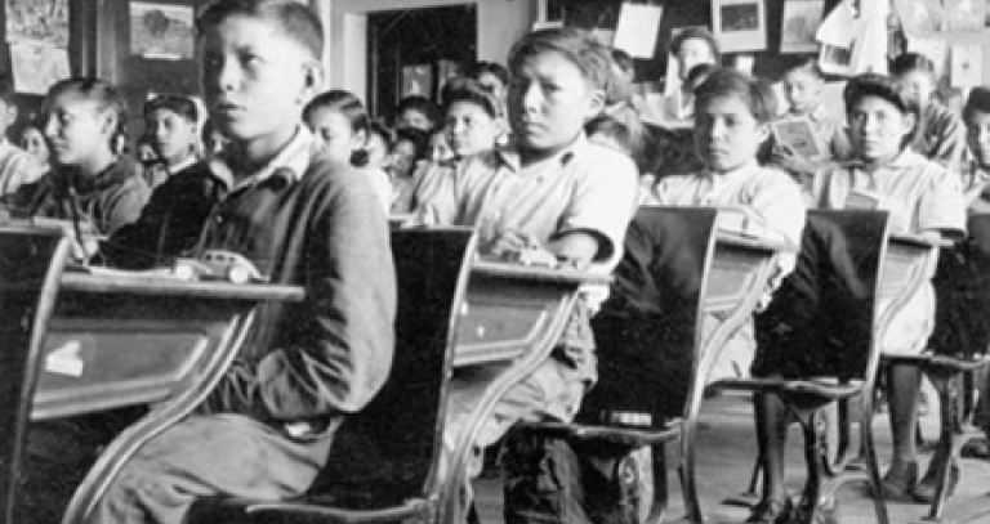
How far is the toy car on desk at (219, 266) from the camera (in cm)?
150.0
